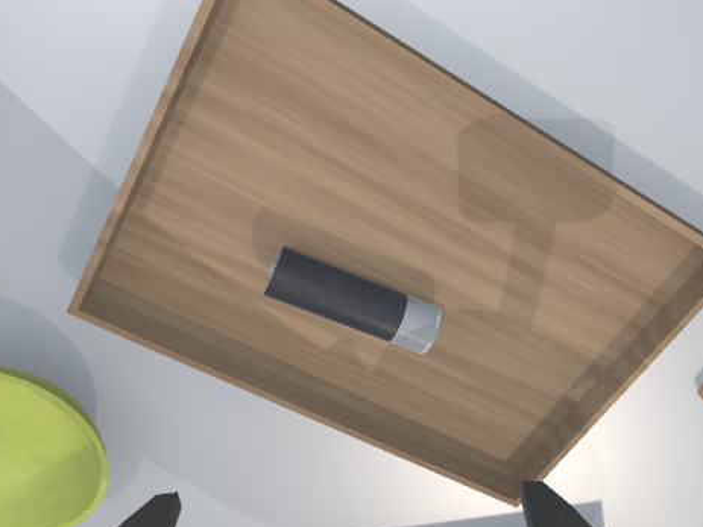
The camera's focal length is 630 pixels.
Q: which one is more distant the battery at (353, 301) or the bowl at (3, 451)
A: bowl
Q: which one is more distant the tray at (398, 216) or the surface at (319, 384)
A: surface at (319, 384)
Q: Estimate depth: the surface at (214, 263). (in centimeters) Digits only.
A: 26.3
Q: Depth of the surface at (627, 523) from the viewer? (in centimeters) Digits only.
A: 32.9
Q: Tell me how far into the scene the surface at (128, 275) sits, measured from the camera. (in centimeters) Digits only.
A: 26.6
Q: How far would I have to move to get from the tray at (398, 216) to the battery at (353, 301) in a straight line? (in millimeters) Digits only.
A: 39
